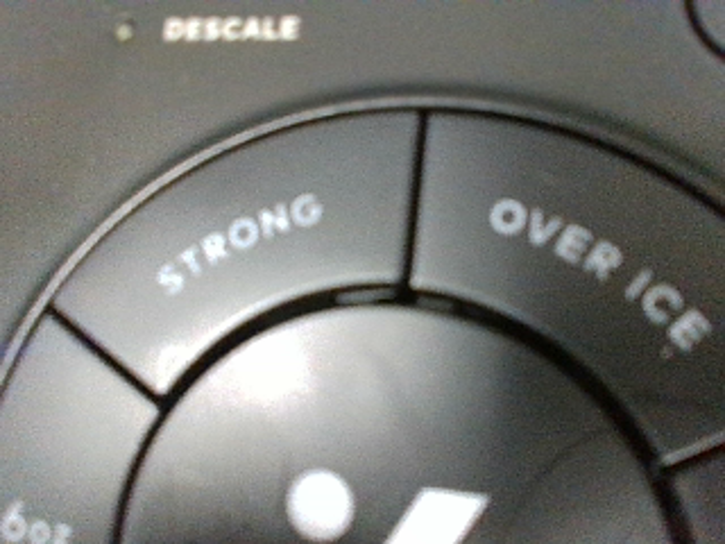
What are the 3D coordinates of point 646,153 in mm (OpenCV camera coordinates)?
(18, -8, 47)

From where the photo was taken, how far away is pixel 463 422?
47mm

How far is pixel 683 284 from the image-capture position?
45mm

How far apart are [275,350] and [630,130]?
0.029 m

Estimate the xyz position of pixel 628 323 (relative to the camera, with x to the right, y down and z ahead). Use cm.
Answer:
(1.6, 0.3, 4.5)

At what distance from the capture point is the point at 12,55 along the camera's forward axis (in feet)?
0.201

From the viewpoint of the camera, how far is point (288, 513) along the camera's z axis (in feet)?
0.159

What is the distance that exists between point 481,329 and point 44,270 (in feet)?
0.117

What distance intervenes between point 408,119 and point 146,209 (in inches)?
0.85

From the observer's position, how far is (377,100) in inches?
2.05

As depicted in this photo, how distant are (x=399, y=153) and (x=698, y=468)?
0.028m

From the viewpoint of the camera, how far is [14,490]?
5.4 cm

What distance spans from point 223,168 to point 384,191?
1.3cm

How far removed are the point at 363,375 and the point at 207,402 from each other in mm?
12

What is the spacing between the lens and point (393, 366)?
0.159ft

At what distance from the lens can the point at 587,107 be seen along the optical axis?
4.9 cm

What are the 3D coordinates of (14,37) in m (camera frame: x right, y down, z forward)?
(-0.032, -0.021, 0.061)

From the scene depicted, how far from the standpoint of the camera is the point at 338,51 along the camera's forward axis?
0.054 meters
